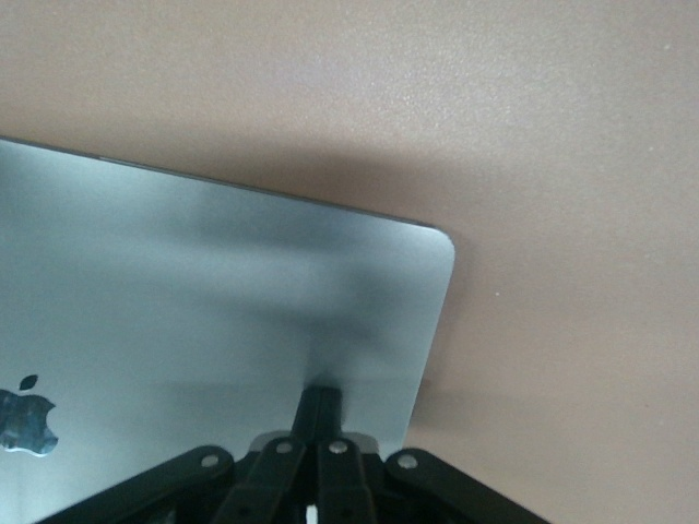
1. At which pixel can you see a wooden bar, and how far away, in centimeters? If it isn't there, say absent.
absent
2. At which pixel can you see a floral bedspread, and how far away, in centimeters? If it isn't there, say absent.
absent
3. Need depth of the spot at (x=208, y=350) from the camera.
Roughly 15.5 centimetres
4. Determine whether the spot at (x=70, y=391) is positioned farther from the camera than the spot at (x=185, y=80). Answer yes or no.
Yes
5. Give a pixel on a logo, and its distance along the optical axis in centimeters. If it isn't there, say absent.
(x=25, y=420), 16.9 centimetres
